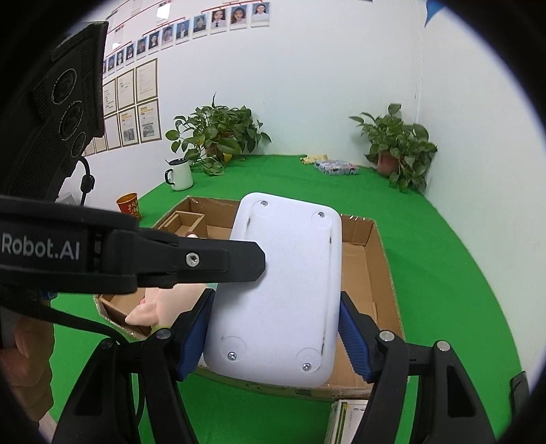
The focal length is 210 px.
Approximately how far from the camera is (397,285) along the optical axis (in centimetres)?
38.3

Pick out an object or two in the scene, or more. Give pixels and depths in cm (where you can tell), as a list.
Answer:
- red cup (130, 205): 52.9 cm
- white mug (179, 174): 74.7 cm
- printed box (345, 424)
- patterned packet (336, 167): 94.9 cm

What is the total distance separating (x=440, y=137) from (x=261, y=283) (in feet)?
3.53

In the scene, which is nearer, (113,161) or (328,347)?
(328,347)

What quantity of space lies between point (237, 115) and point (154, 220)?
2.544 ft

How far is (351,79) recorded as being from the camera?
2.915 feet

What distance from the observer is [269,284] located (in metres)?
0.11

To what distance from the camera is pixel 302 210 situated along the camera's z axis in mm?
133

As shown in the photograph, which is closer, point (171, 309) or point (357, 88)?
point (171, 309)

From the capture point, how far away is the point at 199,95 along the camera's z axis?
1.10 m

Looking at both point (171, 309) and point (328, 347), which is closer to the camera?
point (328, 347)

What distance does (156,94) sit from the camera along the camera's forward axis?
1.14 meters

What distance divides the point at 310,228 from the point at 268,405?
9.19 inches

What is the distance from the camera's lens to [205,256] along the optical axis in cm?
8.3

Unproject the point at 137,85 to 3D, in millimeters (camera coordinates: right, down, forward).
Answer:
(-1118, -1233, 1093)

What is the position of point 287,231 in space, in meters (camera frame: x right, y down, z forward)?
(0.007, -0.004, 0.126)

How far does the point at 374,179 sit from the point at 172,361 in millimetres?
1111

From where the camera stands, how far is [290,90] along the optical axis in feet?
3.29
